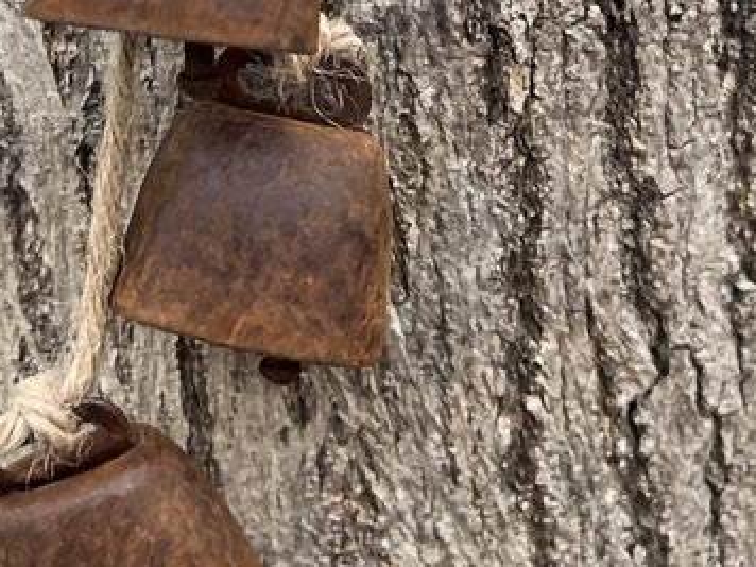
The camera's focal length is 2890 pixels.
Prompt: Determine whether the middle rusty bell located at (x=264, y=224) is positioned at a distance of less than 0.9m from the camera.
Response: yes

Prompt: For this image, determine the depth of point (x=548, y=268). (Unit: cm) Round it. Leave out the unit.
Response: 60

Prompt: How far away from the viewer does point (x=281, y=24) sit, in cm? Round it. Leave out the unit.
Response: 55

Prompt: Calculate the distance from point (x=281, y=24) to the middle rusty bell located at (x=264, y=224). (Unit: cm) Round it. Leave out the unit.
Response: 4

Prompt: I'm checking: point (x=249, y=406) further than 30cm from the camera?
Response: yes

